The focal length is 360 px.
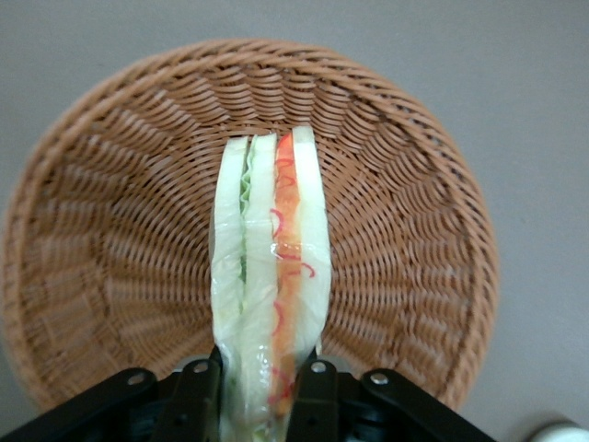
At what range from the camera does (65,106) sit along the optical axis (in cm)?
24.1

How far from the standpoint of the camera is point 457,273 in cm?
22.2

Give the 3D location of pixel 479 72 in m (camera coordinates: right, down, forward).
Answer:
(0.130, -0.109, 0.252)

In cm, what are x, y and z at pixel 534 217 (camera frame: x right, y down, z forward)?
(18.0, -0.6, 27.0)

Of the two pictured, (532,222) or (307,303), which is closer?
(307,303)

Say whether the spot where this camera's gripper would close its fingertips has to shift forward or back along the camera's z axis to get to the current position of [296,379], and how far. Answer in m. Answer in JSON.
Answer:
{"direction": "back", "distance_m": 0.041}

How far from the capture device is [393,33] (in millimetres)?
245

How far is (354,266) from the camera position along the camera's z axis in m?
0.25

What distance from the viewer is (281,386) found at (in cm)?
12.7

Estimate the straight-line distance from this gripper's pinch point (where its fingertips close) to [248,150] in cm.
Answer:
9.0

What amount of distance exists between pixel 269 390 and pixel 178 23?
23.4 cm

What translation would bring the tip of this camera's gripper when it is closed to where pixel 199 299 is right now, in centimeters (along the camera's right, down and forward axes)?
(-5.8, 0.0, 9.1)

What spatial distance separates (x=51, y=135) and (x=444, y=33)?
0.837 ft

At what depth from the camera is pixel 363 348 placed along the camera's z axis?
0.850 ft

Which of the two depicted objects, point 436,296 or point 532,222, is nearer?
point 436,296

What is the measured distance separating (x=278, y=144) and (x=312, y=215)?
4.4 centimetres

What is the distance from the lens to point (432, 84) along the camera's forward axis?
0.25 metres

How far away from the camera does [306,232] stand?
5.90 inches

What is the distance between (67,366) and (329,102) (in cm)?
23.2

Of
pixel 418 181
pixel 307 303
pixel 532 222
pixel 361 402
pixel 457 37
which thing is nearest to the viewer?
pixel 361 402

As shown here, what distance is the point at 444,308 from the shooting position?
23.3cm

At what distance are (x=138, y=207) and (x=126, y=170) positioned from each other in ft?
0.09

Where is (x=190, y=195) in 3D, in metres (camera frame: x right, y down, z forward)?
(-0.072, -0.020, 0.242)

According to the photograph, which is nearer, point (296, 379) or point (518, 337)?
point (296, 379)

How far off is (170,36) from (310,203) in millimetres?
169

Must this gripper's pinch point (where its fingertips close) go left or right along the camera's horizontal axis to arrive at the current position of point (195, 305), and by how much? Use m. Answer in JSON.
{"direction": "left", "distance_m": 0.060}

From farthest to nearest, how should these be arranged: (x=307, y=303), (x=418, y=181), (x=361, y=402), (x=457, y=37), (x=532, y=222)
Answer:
(x=532, y=222) > (x=457, y=37) > (x=418, y=181) > (x=307, y=303) > (x=361, y=402)
